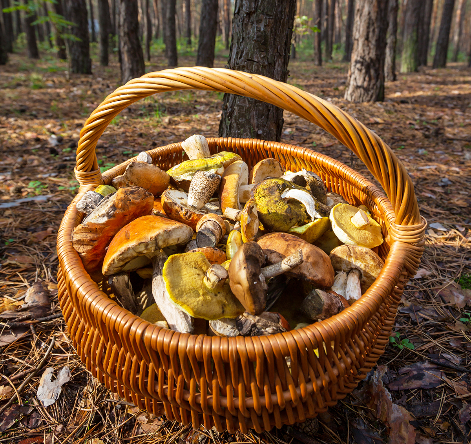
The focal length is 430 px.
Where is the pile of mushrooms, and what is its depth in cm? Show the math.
Location: (227, 245)
Edge pixels: (73, 229), (382, 262)
Apparent size = √((382 - 73)² + (262 - 229)²) = 311 px
True size ≈ 35.3 cm
Depth = focal length · true size / apparent size = 430 · 35.3 / 311 = 48.8 cm
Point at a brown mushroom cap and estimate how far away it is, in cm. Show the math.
Location: (143, 241)
Edge pixels: (103, 261), (183, 223)
Apparent size = √((183 - 103)² + (261 - 223)²) = 89 px
True size ≈ 9.4 cm
Depth = focal length · true size / apparent size = 430 · 9.4 / 89 = 45.4 cm
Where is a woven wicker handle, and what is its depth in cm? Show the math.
Location: (270, 95)
Edge pixels: (108, 98), (400, 161)
Apparent size = √((400 - 108)² + (161 - 98)²) = 299 px
True size ≈ 31.8 cm
Depth = focal length · true size / apparent size = 430 · 31.8 / 299 = 45.7 cm
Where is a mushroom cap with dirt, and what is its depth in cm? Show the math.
Location: (198, 288)
Edge pixels: (167, 260), (235, 317)
Apparent size = √((235 - 167)² + (317 - 260)²) = 89 px
True size ≈ 8.8 cm
Depth = focal length · true size / apparent size = 430 · 8.8 / 89 = 42.5 cm
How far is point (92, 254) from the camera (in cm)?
48.6
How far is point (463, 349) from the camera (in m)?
0.557
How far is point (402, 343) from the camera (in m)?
0.568
